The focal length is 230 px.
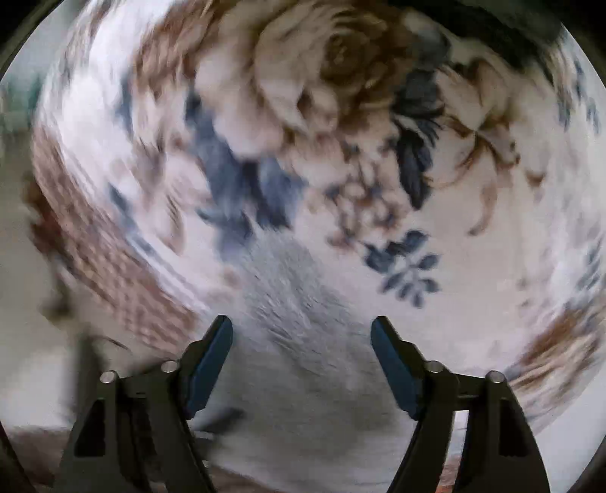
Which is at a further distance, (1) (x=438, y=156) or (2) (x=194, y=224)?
(2) (x=194, y=224)

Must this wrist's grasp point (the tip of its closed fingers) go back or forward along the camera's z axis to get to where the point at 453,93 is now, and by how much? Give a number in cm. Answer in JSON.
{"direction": "back", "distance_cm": 2.7}

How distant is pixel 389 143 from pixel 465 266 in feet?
0.336

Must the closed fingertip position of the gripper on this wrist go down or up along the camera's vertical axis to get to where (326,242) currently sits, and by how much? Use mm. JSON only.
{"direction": "up", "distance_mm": 47}

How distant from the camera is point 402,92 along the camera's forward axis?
113mm

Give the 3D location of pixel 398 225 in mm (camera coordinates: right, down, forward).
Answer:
(65, -21, 145)

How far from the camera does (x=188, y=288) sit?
0.633 feet

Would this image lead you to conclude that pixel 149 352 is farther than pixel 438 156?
Yes

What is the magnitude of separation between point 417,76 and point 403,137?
4.9 cm

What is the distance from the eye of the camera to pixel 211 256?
0.597 ft

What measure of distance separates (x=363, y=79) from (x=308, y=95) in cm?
4.0

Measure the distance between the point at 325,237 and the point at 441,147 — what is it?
0.339 feet

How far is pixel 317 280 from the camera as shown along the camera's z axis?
0.557 ft

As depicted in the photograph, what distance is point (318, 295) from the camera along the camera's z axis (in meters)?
0.173

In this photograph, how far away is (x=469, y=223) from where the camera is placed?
0.129m

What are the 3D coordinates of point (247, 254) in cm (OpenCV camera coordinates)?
(-4.1, -0.2, 17.6)

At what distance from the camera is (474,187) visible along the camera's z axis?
0.395 ft

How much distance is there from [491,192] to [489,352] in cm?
13.8

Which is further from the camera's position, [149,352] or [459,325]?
[149,352]

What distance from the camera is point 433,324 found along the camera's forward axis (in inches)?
6.20

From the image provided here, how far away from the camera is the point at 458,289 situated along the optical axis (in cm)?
14.5

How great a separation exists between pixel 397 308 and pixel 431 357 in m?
0.061

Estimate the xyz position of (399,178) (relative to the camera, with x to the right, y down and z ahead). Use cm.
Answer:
(6.4, -5.1, 13.5)

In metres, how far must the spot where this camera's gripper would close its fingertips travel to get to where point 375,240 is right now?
0.073

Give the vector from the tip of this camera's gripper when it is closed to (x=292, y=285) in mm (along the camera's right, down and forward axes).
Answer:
(-7, -15, 45)
